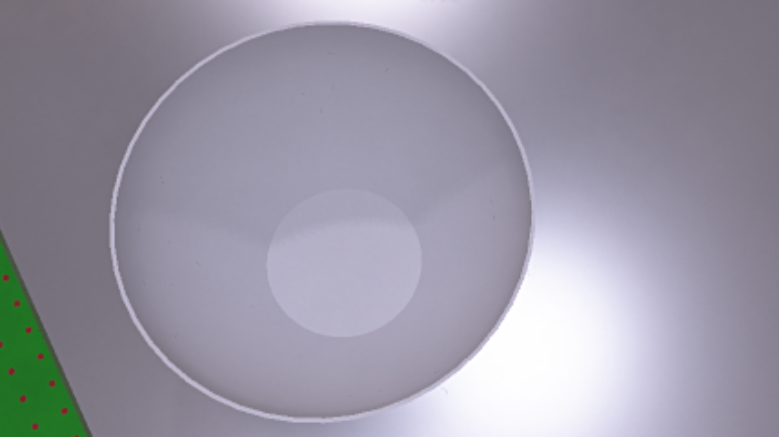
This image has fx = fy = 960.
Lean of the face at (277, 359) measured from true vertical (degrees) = 42
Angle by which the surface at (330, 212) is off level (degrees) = 0
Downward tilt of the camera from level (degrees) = 70
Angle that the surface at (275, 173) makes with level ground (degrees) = 46
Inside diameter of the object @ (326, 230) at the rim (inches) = 4
